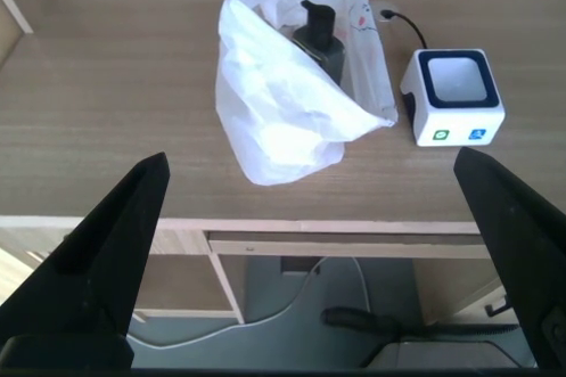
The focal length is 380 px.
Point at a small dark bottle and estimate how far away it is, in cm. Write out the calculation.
Pixel: (314, 39)
Opposite edges: (294, 35), (343, 47)
Span in the image = √((343 − 294)² + (47 − 35)²) = 50 px
True span ≈ 5.9 cm
Depth = focal length × true span ÷ span in the image = 380 × 5.9 ÷ 50 = 44.8 cm
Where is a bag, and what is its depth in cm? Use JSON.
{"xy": [292, 119], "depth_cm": 34.2}
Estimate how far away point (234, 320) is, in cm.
103.5
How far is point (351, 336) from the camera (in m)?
1.01
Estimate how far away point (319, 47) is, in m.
0.43
